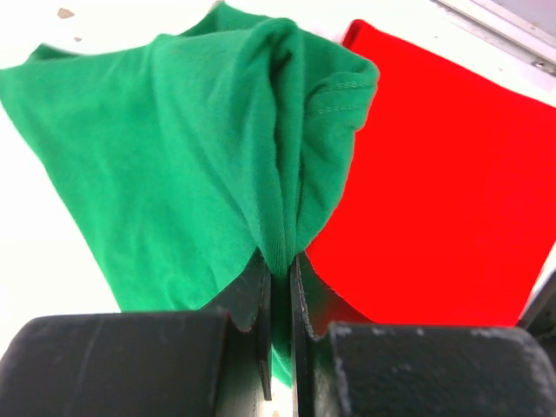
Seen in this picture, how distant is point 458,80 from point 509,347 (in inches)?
8.88

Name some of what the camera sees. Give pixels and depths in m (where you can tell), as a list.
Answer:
- green t-shirt [174,165]
- red-orange t-shirt [452,174]: 0.237 m

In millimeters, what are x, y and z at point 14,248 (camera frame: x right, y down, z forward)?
(-200, 25, 250)

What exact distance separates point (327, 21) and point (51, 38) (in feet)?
0.57

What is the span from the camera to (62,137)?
192 millimetres

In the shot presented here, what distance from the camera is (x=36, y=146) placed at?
0.20 metres

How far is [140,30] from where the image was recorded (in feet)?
0.70

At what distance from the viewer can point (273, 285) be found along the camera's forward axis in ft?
0.36

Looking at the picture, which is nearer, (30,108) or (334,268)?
(30,108)

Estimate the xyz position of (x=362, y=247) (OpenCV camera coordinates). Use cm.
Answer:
(5.5, 2.4, 24.4)

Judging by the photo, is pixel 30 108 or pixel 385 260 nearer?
pixel 30 108

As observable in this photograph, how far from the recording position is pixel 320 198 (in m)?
0.14

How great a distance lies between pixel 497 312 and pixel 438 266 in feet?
0.28

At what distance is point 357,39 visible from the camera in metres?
0.20

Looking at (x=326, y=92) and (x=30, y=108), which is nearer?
(x=326, y=92)

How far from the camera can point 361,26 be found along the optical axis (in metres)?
0.19

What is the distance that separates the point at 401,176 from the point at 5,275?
0.988 feet

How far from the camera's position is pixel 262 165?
121 mm
